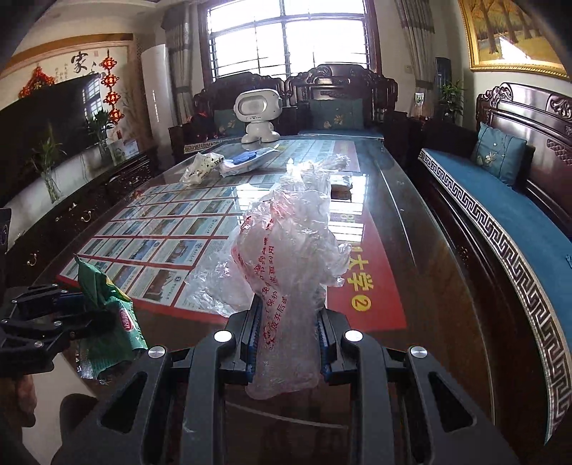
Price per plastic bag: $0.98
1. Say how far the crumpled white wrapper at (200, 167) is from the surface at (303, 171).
approximately 57.8 cm
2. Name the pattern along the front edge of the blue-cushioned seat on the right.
A light geometric Greek key pattern
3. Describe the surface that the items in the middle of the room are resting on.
They are on a long, dark, glossy table with a large red printed sheet on it.
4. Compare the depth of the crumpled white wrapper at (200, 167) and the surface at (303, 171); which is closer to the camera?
the surface at (303, 171)
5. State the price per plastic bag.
$0.98
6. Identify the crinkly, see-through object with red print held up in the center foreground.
It is a crumpled clear plastic bag.
